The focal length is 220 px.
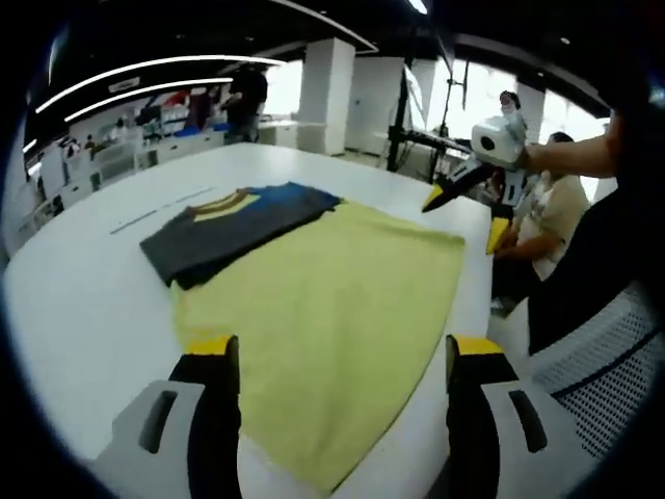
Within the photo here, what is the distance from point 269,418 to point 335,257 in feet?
0.633

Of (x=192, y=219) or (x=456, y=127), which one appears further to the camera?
(x=456, y=127)

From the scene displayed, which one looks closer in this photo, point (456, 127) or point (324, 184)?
point (324, 184)

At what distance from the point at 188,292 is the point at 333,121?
462.0cm

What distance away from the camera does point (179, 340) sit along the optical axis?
139mm

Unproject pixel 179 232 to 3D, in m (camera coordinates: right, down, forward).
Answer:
(-0.246, -0.018, 0.267)

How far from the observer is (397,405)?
0.126 m

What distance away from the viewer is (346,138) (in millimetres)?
4957

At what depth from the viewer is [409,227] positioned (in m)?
0.344

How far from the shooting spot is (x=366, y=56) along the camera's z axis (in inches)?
148.38

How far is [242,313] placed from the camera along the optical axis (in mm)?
179

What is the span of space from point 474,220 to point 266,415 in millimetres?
485

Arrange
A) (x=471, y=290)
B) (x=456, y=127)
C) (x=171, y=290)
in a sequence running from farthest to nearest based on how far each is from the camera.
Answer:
(x=456, y=127)
(x=471, y=290)
(x=171, y=290)

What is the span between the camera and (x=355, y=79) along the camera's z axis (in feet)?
13.706

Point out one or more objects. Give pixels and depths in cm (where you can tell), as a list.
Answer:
- garment (237,220): 31.2 cm
- seated person (540,224)
- white table (82,301)
- yellow template (333,301): 20.7 cm

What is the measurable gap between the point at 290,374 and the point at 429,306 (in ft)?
0.503

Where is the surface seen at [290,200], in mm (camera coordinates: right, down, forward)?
(-93, -80, 386)

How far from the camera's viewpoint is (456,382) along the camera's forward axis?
70 millimetres
